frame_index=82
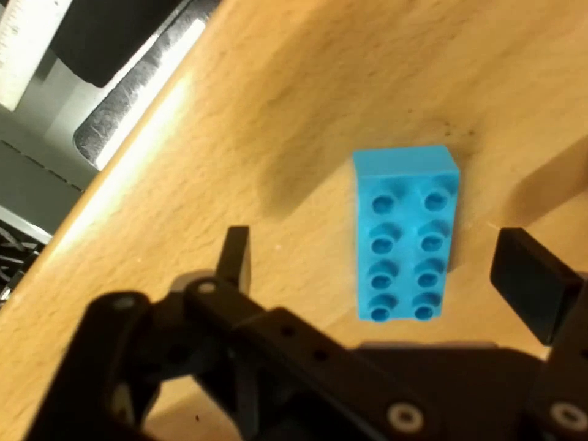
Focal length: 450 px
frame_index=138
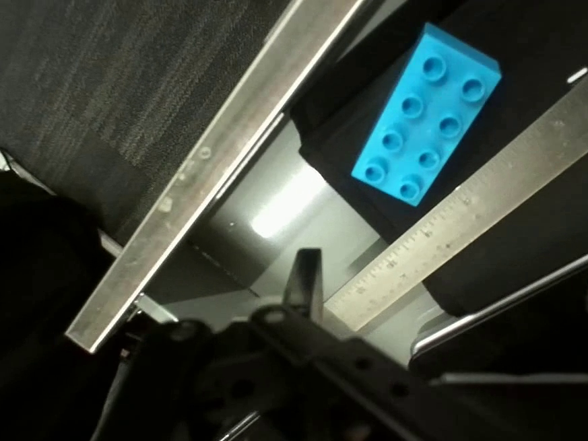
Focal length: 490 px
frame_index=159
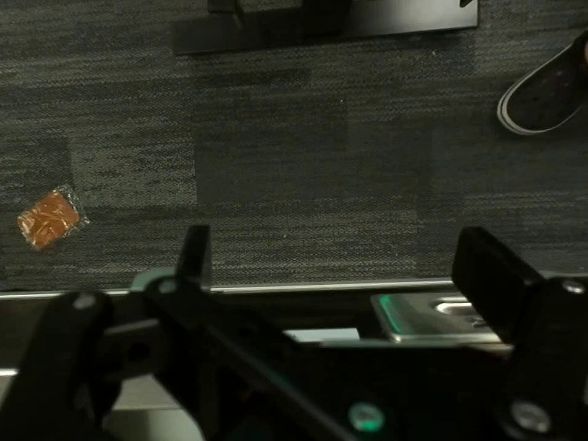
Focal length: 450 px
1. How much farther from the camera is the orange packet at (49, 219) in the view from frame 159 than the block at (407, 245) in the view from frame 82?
100 centimeters
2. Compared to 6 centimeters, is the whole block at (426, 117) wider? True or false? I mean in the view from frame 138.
False
